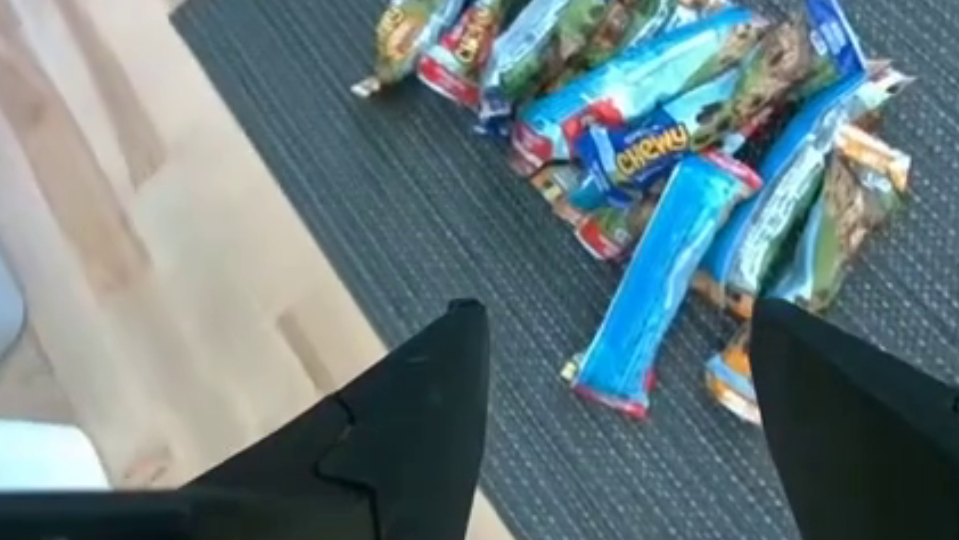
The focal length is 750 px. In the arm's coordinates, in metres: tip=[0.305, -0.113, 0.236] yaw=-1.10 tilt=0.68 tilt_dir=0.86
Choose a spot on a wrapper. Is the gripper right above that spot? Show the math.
Wrapper: at (714, 181)
Spot straight below the gripper: (744, 392)
Offset right in the picture ≈ -0.005 m
Offset up in the picture ≈ 0.087 m
Picture right, in the arm's axes = (cos(yaw), sin(yaw)) = (cos(-1.10), sin(-1.10)) = (0.454, -0.891)
Picture up, in the arm's axes = (-sin(yaw), cos(yaw)) = (0.891, 0.454)
Move = offset right × picture right + offset up × picture up = -0.005 × (0.454, -0.891) + 0.087 × (0.891, 0.454) = (0.075, 0.044) m
New position = tip + move = (0.305, -0.113) + (0.075, 0.044) = (0.380, -0.069) m
Distance to move = √(0.075² + 0.044²) = 0.087 m
Lined up (within 0.02 m)? 0.087 ≥ 0.02, so no
